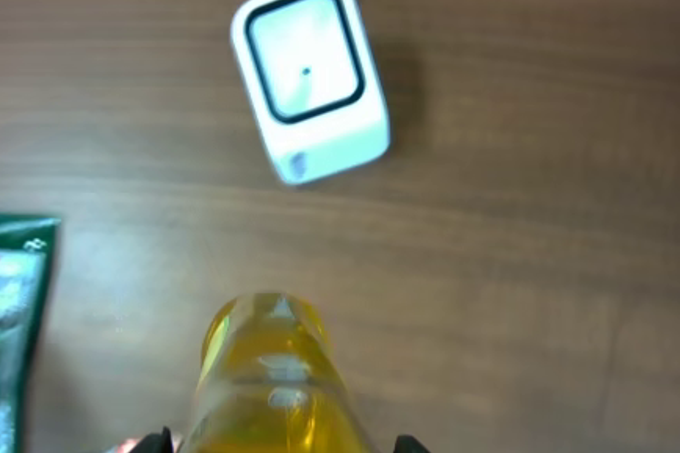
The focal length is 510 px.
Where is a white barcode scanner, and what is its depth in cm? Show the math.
Pixel: (298, 36)
Edges: (250, 98), (372, 62)
Size in pixels = √((372 − 250)² + (98 − 62)²) = 127 px
Real size ≈ 9.0 cm
Distance = focal length × real size ÷ size in pixels = 510 × 9.0 ÷ 127 = 36.1 cm
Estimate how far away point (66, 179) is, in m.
0.473
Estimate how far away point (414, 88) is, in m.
0.421
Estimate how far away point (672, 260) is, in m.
0.365
